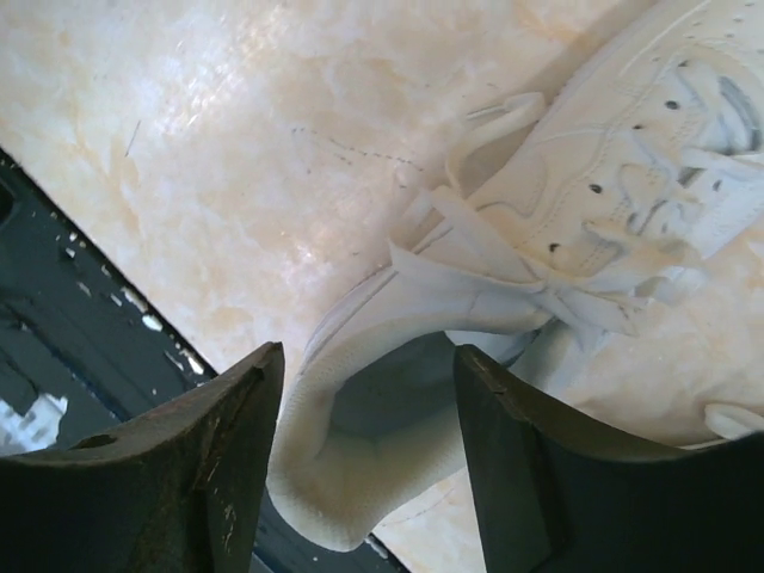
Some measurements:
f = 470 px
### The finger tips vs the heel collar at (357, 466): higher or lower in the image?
Higher.

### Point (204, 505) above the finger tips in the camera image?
No.

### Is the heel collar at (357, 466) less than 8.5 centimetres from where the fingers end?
Yes.

